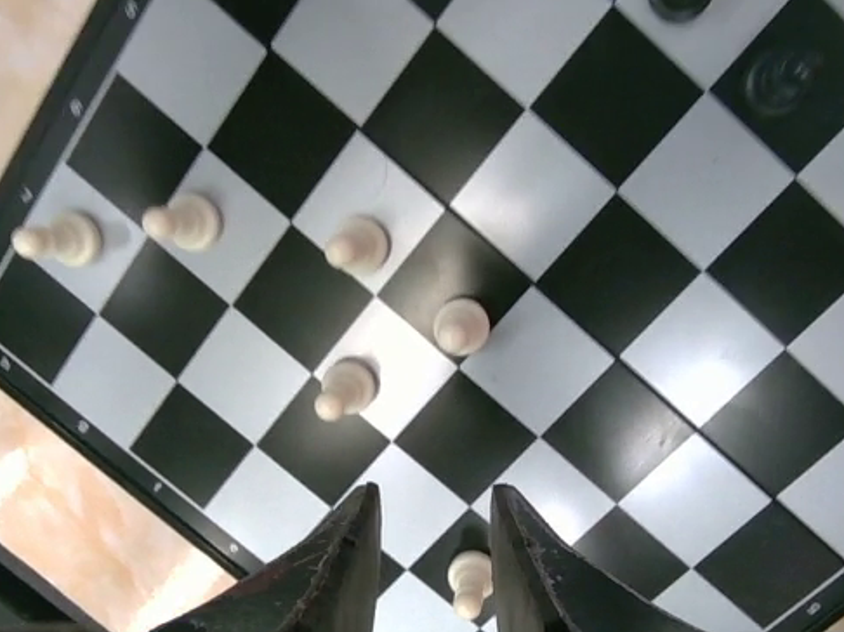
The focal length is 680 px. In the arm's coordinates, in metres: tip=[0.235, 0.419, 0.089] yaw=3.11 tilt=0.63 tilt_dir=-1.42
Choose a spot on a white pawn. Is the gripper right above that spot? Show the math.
White pawn: pixel (68, 240)
Going straight down, the gripper lands at: (464, 425)
Gap right in the image ≈ -0.115 m
Gap up in the image ≈ 0.053 m
Image right, in the arm's axes = (cos(yaw), sin(yaw)) = (cos(3.11), sin(3.11)) = (-1.000, 0.032)
Image up, in the arm's axes = (-sin(yaw), cos(yaw)) = (-0.032, -1.000)
Move = gap right · image right + gap up · image up = -0.115 · (-1.000, 0.032) + 0.053 · (-0.032, -1.000) = (0.113, -0.057) m
New position = tip + move = (0.235, 0.419) + (0.113, -0.057) = (0.348, 0.362) m
Distance to move = √(0.113² + (-0.057)²) = 0.127 m
Lined up (within 0.02 m)? 0.127 ≥ 0.02, so no
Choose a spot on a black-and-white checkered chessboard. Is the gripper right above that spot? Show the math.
Black-and-white checkered chessboard: pixel (737, 379)
Going straight down, the gripper lands at: (464, 425)
Gap right in the image ≈ 0.077 m
Gap up in the image ≈ 0.017 m
Image right, in the arm's axes = (cos(yaw), sin(yaw)) = (cos(3.11), sin(3.11)) = (-1.000, 0.032)
Image up, in the arm's axes = (-sin(yaw), cos(yaw)) = (-0.032, -1.000)
Move = gap right · image right + gap up · image up = 0.077 · (-1.000, 0.032) + 0.017 · (-0.032, -1.000) = (-0.078, -0.015) m
New position = tip + move = (0.235, 0.419) + (-0.078, -0.015) = (0.157, 0.404) m
Distance to move = √((-0.078)² + (-0.015)²) = 0.079 m
Lined up (within 0.02 m)? 0.079 ≥ 0.02, so no
